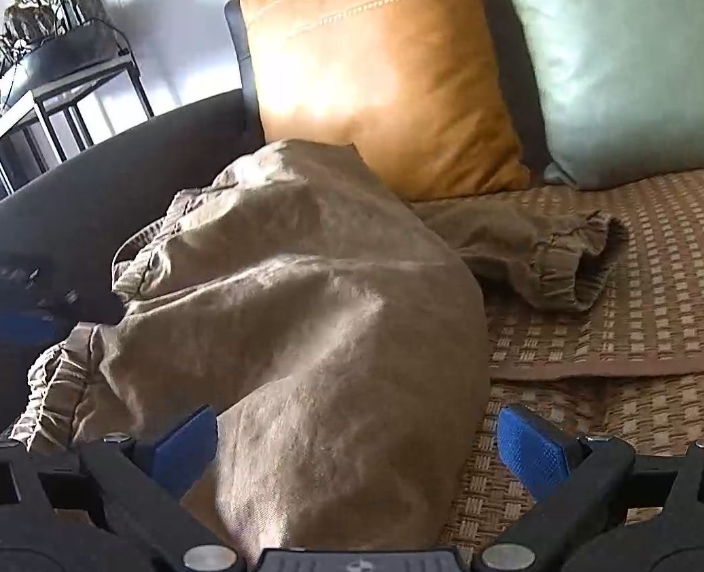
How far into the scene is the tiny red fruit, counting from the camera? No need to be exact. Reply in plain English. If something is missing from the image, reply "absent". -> absent
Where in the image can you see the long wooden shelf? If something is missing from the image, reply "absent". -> absent
